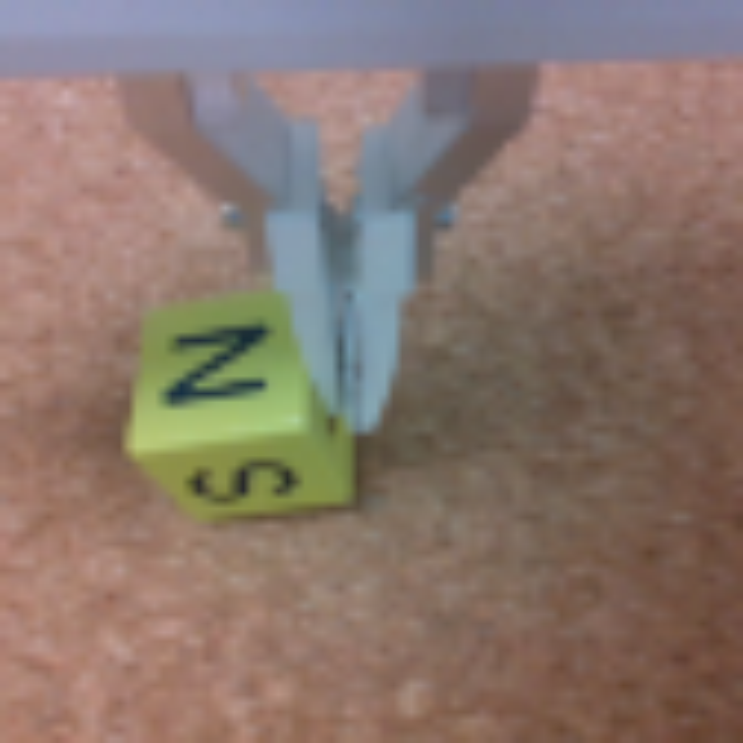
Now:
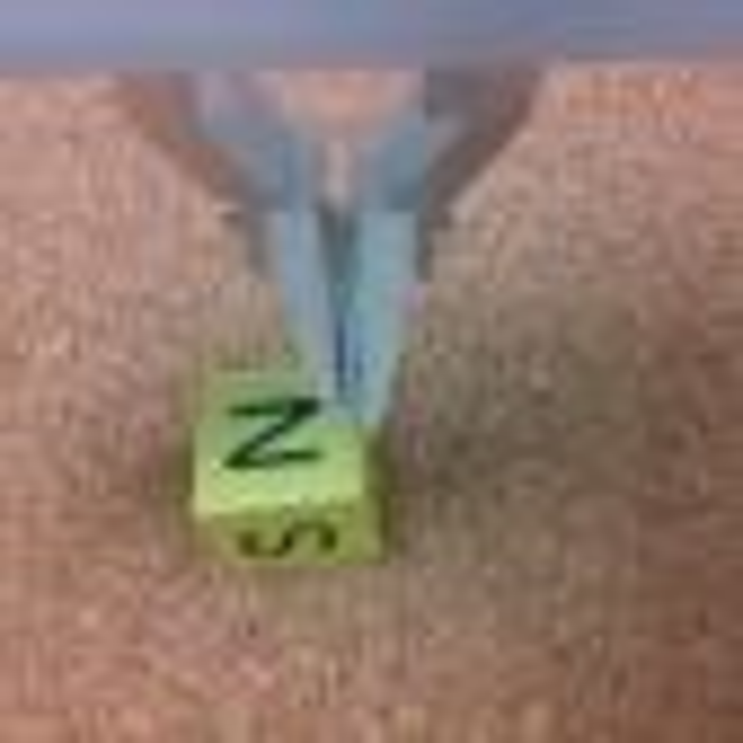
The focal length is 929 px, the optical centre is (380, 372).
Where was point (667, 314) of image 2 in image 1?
[589, 265]
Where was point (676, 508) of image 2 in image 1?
[585, 471]
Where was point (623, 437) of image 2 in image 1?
[534, 395]
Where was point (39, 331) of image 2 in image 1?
out of view
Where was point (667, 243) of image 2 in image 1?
[594, 190]
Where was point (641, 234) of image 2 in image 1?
[566, 181]
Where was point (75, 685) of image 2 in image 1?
out of view
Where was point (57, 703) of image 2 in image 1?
out of view
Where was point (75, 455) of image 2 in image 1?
out of view
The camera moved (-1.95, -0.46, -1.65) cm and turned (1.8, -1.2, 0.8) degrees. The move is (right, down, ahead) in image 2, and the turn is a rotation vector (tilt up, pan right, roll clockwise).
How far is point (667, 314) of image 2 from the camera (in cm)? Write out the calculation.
Same point in image 1: (589, 265)
Lens distortion: small
With the camera's turn undone = (589, 265) rotated by (-1.8, 1.2, -0.8) degrees = (608, 291)
Parallax in x = 608 − 667 = -59 px
Pixels from centre = 608 − 380 = 228 px
Depth = (focal length × move right − pixels from centre × move ahead) ÷ parallax = (929 × (-1.95) − 228 × (-1.65)) ÷ (-59) = (-1811.55 − (-376.2)) ÷ (-59) = -1435.35 ÷ (-59) = 24.3 cm
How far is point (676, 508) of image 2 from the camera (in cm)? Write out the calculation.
Same point in image 1: (585, 471)
Lens distortion: small
With the camera's turn undone = (585, 471) rotated by (-1.8, 1.2, -0.8) degrees = (608, 498)
Parallax in x = 608 − 676 = -68 px
Pixels from centre = 608 − 380 = 228 px
Depth = (focal length × move right − pixels from centre × move ahead) ÷ parallax = (929 × (-1.95) − 228 × (-1.65)) ÷ (-68) = (-1811.55 − (-376.2)) ÷ (-68) = -1435.35 ÷ (-68) = 21.1 cm
